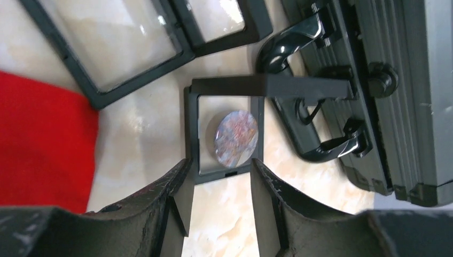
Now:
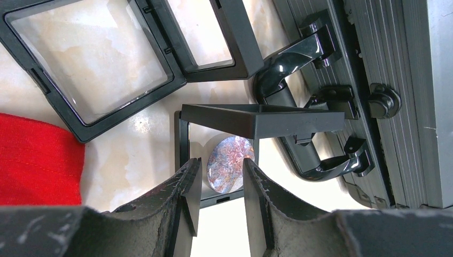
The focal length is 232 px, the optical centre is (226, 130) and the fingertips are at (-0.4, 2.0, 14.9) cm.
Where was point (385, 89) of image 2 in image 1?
[384, 68]
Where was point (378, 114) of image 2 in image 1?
[376, 92]
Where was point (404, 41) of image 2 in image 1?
[402, 19]
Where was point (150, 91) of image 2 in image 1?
[161, 63]
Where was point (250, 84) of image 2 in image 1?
[254, 64]
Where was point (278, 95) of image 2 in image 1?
[281, 73]
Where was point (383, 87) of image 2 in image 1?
[381, 65]
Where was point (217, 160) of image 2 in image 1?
[223, 134]
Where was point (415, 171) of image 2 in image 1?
[411, 149]
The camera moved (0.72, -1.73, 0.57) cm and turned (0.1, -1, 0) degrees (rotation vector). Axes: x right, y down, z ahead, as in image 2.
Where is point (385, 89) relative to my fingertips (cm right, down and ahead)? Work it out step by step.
In image 1: (384, 68)
Lens distortion: small
Without the rotation = (384, 68) rotated by (-0.1, 1, 0) degrees = (390, 68)
Shift in y = 68 - 89 = -21 px
Pixels from centre = 68 - 130 = -62 px
Depth = (focal length * move down - pixels from centre * move ahead) / shift = (232 * (-1.73) - (-62) * 0.57) / (-21) = (-401.36 - (-35.34)) / (-21) = -366.02 / (-21) = 17.4 cm
Right of the camera ≈ 12.1 cm
Down from the camera ≈ -3.1 cm
From the fingertips = (right, down, depth) - fingertips = (12.1, -3.1, 17.4) - (-0.4, 2.0, 14.9) = (12.5, -5.1, 2.5) cm
Would the fingertips close on that exact spot? no
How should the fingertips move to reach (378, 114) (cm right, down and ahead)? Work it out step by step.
In image 1: (376, 92)
Lens distortion: small
Without the rotation = (376, 92) rotated by (-0.1, 1, 0) degrees = (382, 92)
Shift in y = 92 - 114 = -22 px
Pixels from centre = 92 - 130 = -38 px
Depth = (focal length * move down - pixels from centre * move ahead) / shift = (232 * (-1.73) - (-38) * 0.57) / (-22) = (-401.36 - (-21.66)) / (-22) = -379.7 / (-22) = 17.3 cm
Right of the camera = (x - centre x) * depth / focal length = (378 - 226) * 17.3 / 232 = 11.3 cm
Down from the camera = (y - centre y) * depth / focal length = (114 - 130) * 17.3 / 232 = -1.2 cm
From the fingertips = (right, down, depth) - fingertips = (11.3, -1.2, 17.3) - (-0.4, 2.0, 14.9) = (11.7, -3.2, 2.4) cm
Would the fingertips close on that exact spot? no
